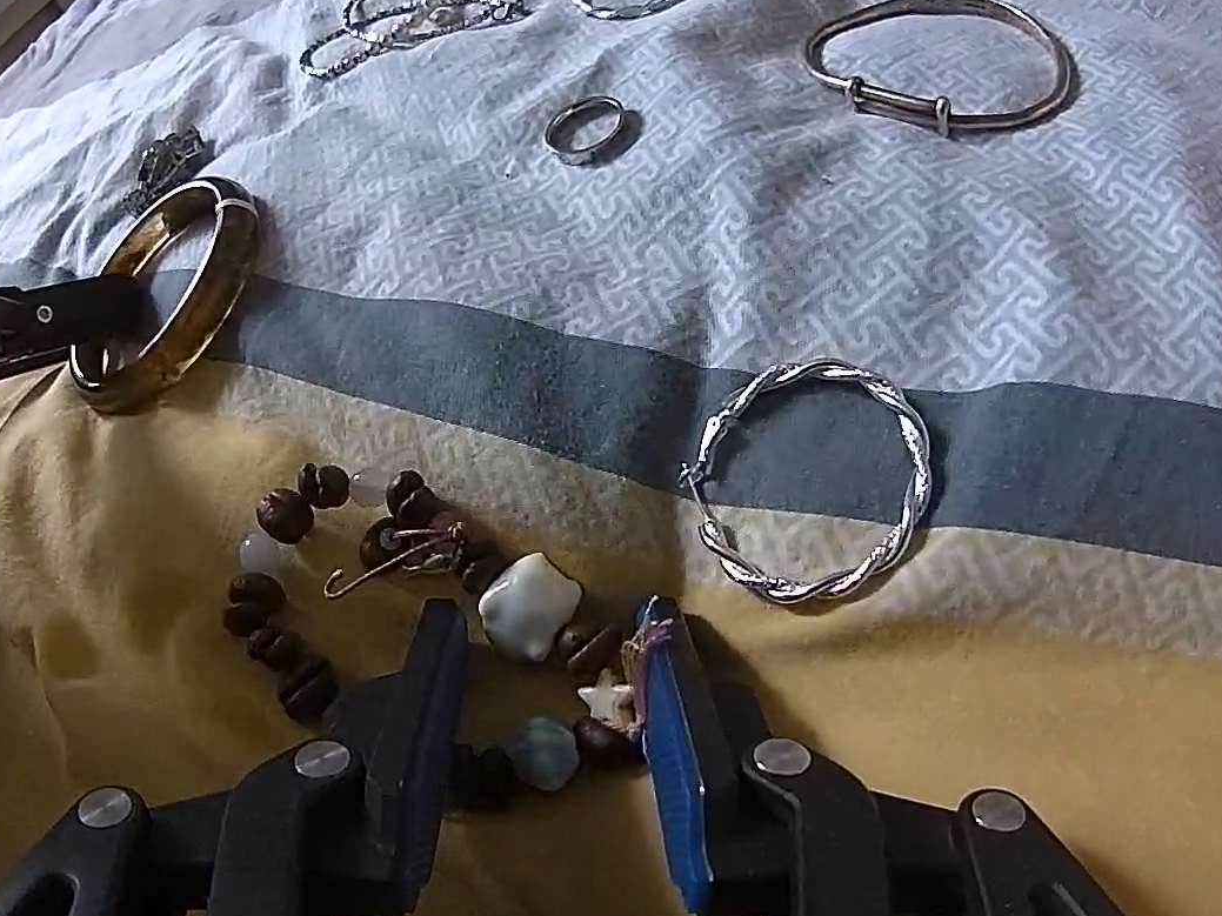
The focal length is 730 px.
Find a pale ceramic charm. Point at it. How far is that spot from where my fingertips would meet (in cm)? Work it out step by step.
Where the fingertips would meet: at (556, 637), depth ≈ 12.9 cm
Pale ceramic charm: at (523, 609), depth ≈ 10.7 cm
Ahead = object depth - fingertip depth = 10.7 - 12.9 = -2.2 cm
Right of the fingertips ≈ -0.5 cm
Down from the fingertips ≈ -1.1 cm
Total distance = √(ahead² + right² + down²) = √((-2.2)² + (-0.5)² + (-1.1)²) = 2.5 cm
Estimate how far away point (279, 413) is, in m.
0.14
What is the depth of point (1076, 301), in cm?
9.7
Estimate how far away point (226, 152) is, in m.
0.23
